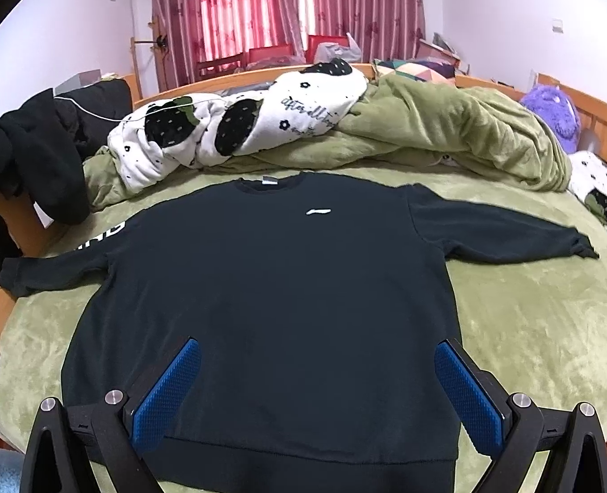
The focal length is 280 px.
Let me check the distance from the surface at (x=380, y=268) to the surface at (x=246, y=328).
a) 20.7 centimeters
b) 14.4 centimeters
a)
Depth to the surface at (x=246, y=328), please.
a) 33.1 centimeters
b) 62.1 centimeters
a)
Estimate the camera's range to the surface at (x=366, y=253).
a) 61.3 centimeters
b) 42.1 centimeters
b)
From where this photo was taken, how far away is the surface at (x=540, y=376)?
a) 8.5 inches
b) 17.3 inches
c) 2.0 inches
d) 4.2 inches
a)
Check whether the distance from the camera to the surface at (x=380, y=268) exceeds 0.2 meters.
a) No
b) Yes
b)
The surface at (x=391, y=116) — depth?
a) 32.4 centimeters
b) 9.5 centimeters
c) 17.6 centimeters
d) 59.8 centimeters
d)
